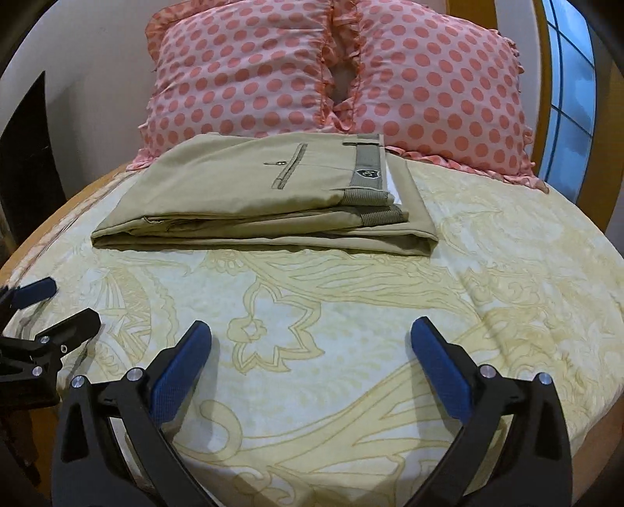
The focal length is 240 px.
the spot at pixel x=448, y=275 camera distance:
6.3 in
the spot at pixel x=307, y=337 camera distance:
4.7 in
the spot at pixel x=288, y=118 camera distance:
17.0 in
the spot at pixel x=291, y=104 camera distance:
16.5 in
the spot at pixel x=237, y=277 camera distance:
6.1 in
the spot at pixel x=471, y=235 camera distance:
8.1 in
